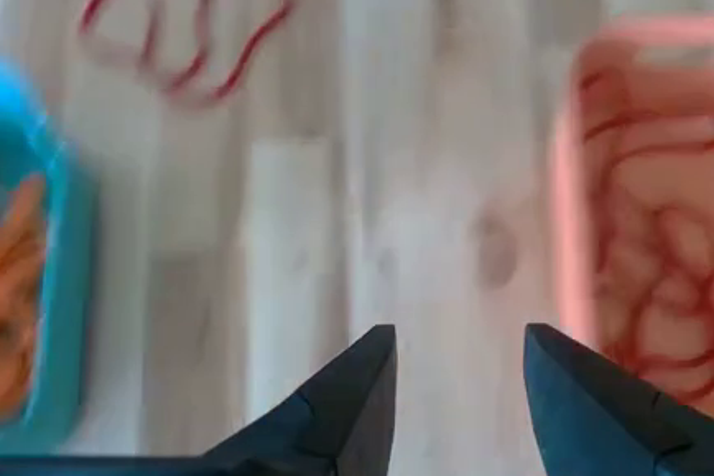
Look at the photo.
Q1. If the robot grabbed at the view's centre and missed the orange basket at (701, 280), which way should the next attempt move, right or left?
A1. Right.

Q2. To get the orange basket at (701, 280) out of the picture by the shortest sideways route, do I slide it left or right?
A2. Right.

